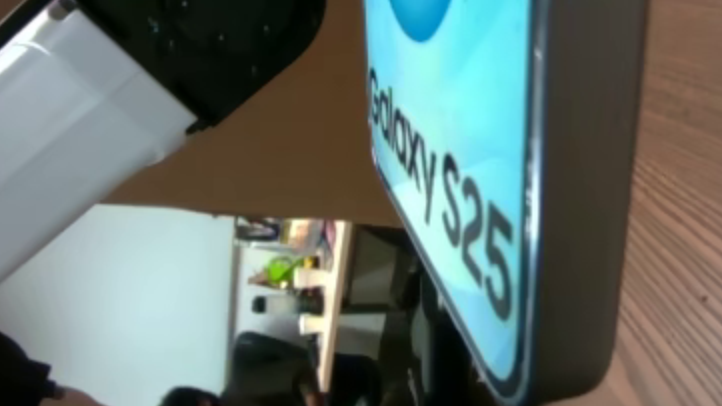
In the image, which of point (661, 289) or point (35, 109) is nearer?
point (35, 109)

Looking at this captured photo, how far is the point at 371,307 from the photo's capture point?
283.5 centimetres

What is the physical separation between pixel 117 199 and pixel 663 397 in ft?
2.338

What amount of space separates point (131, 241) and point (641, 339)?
2408 millimetres

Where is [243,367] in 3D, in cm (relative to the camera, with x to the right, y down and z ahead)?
(-45.2, 64.3, 266.2)

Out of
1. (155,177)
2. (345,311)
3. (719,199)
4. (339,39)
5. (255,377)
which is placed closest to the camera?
(719,199)

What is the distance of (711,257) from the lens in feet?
1.071

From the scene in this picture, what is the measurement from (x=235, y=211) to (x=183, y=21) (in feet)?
2.324

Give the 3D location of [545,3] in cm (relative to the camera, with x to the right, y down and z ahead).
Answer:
(1.1, -1.2, 3.8)

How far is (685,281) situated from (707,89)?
108 mm

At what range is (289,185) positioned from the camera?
34.78 inches

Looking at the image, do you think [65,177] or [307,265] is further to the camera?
[307,265]

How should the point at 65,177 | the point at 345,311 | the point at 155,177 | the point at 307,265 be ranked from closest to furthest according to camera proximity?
1. the point at 65,177
2. the point at 155,177
3. the point at 307,265
4. the point at 345,311

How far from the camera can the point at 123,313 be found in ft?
8.723

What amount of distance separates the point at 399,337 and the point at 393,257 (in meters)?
0.345

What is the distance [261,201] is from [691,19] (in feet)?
2.091

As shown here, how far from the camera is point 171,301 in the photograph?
2.680 metres

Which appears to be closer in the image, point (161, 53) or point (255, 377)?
point (161, 53)

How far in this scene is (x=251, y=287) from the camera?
2612mm

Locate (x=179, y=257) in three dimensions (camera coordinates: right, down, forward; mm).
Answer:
(-688, 205, 2621)

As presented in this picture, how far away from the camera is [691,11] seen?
13.68 inches

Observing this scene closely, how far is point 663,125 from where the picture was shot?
371 millimetres

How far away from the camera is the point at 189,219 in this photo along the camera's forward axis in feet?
8.458
